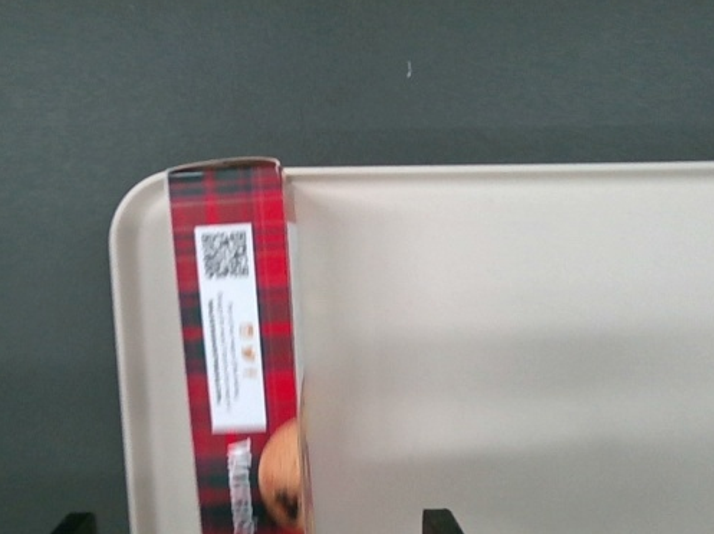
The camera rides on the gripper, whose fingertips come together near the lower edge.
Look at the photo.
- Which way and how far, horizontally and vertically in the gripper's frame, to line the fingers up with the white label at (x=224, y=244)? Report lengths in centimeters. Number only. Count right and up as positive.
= (-0.9, +7.8)
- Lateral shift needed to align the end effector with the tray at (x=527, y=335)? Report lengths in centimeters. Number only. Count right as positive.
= +11.9
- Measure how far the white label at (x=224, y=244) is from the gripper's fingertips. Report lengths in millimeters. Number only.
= 80
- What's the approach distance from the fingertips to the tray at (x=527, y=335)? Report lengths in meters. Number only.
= 0.099
